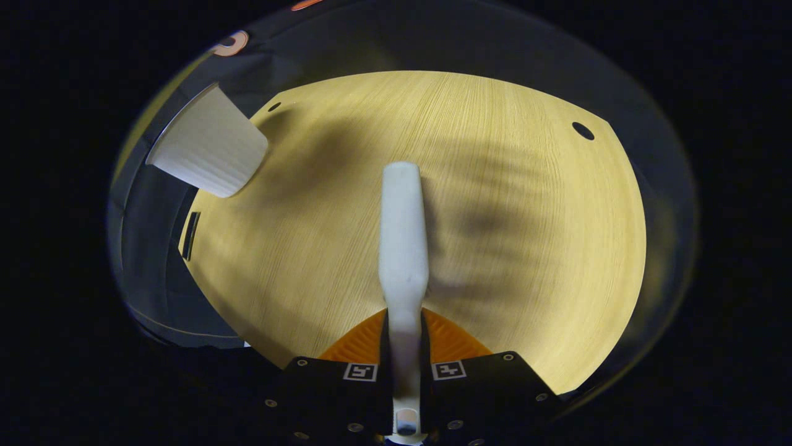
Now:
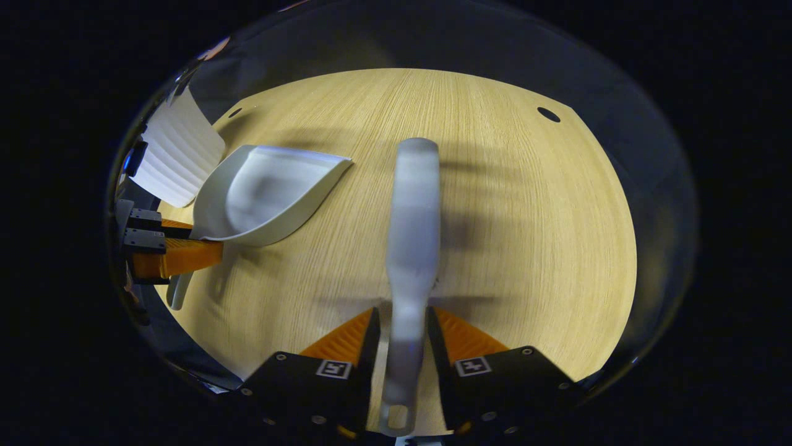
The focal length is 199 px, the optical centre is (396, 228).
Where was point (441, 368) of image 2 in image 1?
on the gripper
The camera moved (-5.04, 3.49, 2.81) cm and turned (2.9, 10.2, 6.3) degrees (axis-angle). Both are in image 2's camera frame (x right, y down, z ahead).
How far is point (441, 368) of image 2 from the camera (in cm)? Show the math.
In image 1: it moves with the camera, so can't triangulate
Estimated depth ≈ 7.1 cm
